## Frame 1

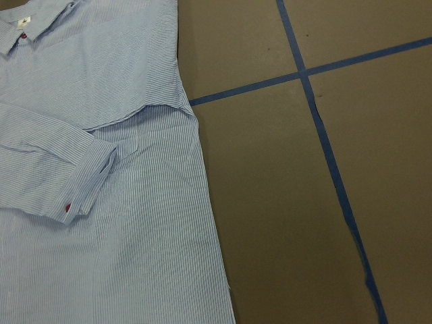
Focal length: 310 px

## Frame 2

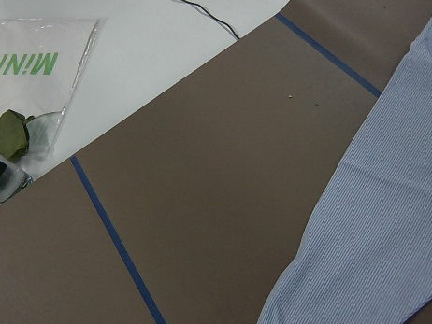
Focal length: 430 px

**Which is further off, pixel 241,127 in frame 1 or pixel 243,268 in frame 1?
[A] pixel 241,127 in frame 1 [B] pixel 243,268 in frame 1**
A

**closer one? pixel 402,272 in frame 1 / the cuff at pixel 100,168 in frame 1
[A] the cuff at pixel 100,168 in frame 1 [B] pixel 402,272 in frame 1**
B

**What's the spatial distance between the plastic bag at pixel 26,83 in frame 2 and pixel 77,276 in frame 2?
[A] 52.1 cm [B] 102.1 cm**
A

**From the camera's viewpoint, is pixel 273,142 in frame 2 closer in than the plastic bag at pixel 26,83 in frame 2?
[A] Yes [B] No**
A

